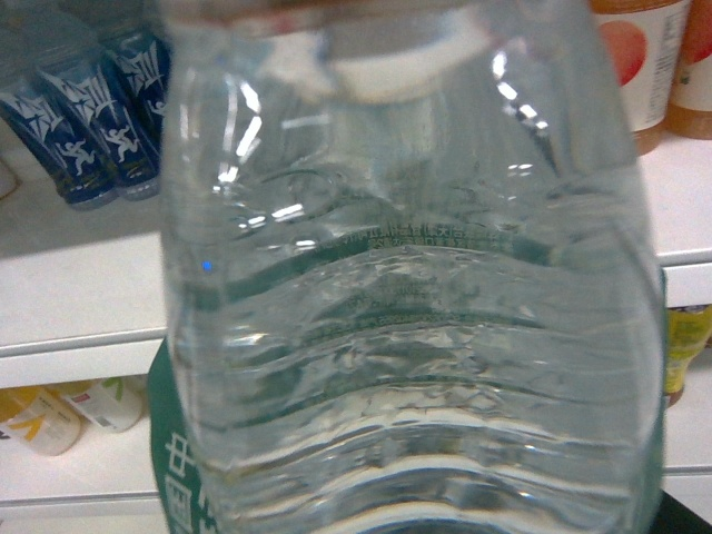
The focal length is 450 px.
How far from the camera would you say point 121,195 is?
51.6 centimeters
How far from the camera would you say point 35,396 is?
59.1 centimeters
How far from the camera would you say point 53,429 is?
61.6 centimeters
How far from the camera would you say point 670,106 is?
34.7 centimeters
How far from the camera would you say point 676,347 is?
41.5 centimeters
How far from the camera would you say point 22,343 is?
35.7 centimeters
